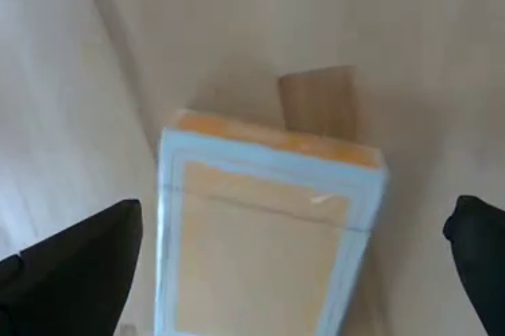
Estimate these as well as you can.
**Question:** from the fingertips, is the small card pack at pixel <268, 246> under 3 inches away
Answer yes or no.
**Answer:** Yes.

